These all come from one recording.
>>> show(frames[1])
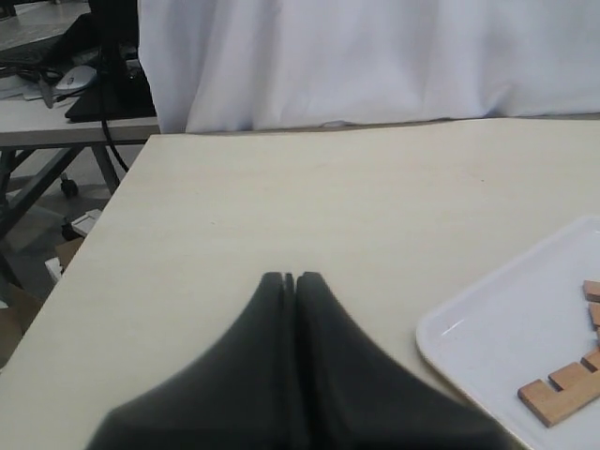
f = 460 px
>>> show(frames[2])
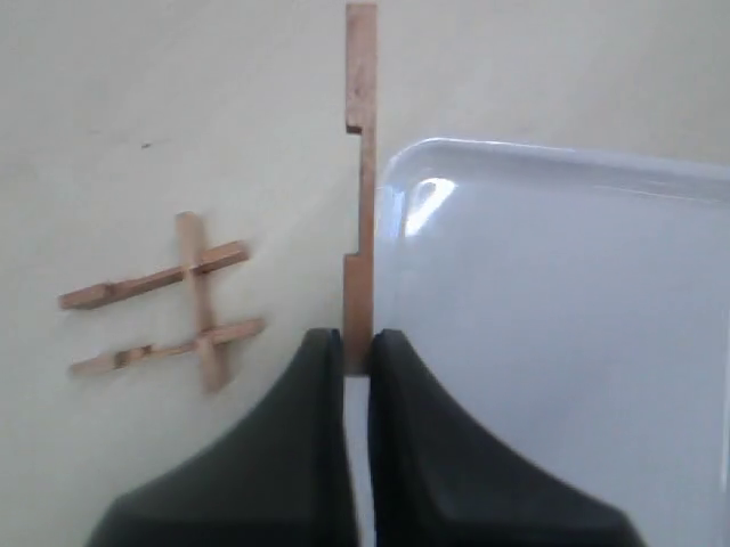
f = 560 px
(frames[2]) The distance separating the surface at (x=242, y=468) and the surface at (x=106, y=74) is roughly 10.1 inches.
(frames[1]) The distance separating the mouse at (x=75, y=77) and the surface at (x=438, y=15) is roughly 22.0 inches.
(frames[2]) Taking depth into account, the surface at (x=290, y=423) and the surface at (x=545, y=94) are 9.4 inches apart.
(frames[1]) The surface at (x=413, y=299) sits 14.5 inches from the camera.
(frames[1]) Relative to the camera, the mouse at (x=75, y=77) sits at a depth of 29.5 inches.
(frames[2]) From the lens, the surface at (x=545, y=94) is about 10.8 inches away.
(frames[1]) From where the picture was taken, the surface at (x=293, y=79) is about 24.0 inches away.
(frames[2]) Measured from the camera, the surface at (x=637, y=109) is 10.8 inches away.
